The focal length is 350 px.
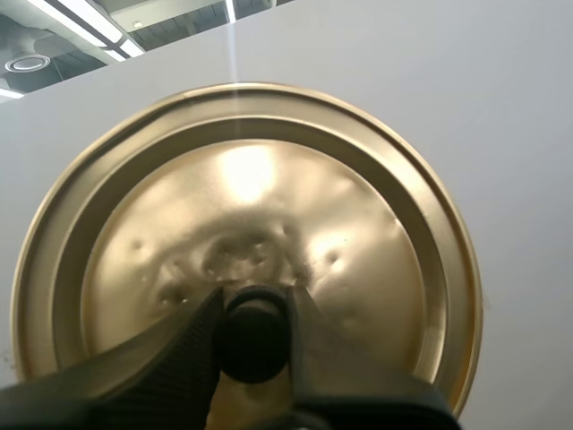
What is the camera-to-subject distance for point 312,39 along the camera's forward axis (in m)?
0.29

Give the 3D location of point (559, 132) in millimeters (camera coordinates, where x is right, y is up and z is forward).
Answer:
(223, 69, 288)

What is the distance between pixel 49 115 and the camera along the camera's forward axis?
0.28 meters

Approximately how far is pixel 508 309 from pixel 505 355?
34 mm

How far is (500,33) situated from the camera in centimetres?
30.1

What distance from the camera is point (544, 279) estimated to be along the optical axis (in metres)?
0.27

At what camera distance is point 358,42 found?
0.30 meters

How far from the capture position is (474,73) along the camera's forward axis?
0.969ft

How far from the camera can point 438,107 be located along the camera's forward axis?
0.953 ft

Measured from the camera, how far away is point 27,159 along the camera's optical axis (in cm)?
27.5

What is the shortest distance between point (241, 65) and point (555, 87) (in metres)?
0.27

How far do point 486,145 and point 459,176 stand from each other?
3.6cm

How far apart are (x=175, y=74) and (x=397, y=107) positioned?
0.18 meters

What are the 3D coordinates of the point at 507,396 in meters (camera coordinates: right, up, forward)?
(0.160, -0.136, 0.257)

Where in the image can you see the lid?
[260,179]
